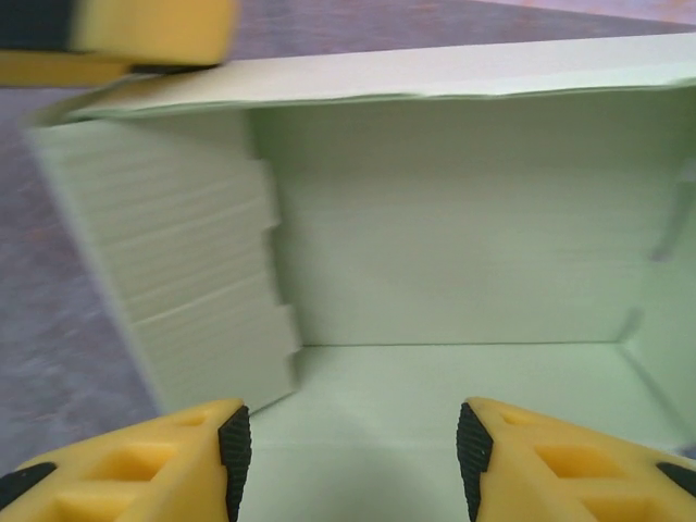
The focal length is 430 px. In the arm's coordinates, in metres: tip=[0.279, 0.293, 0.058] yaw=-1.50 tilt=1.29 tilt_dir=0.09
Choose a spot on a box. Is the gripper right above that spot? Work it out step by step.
Box: at (464, 220)
Spot straight below the gripper: (365, 491)
Offset right in the picture ≈ 0.034 m
Offset up in the picture ≈ 0.056 m
Picture right, in the arm's axes = (cos(yaw), sin(yaw)) = (cos(-1.50), sin(-1.50)) = (0.071, -0.997)
Picture up, in the arm's axes = (-sin(yaw), cos(yaw)) = (0.997, 0.071)
Move = offset right × picture right + offset up × picture up = 0.034 × (0.071, -0.997) + 0.056 × (0.997, 0.071) = (0.058, -0.030) m
New position = tip + move = (0.279, 0.293) + (0.058, -0.030) = (0.337, 0.263) m
Distance to move = √(0.058² + (-0.030)²) = 0.065 m
Lined up (within 0.02 m)? 0.065 ≥ 0.02, so no
